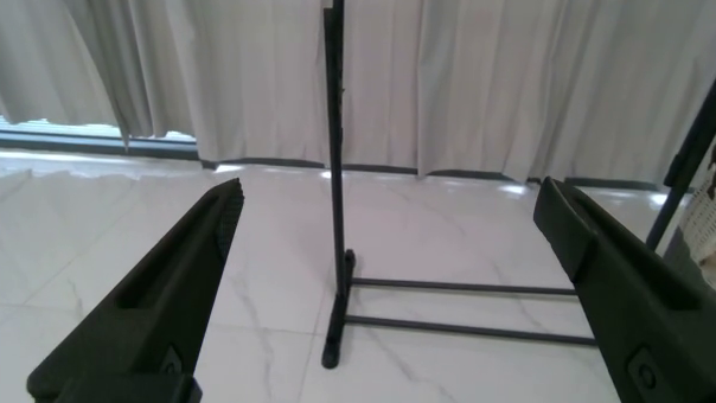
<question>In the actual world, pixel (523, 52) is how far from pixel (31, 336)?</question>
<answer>180.6 centimeters</answer>
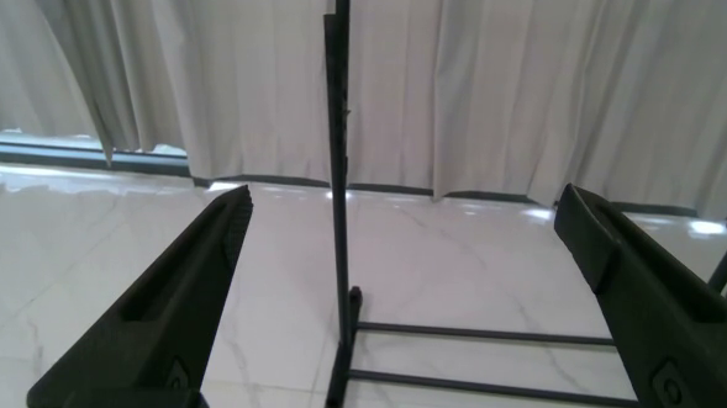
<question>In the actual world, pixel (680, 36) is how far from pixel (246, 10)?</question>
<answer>142.7 centimeters</answer>
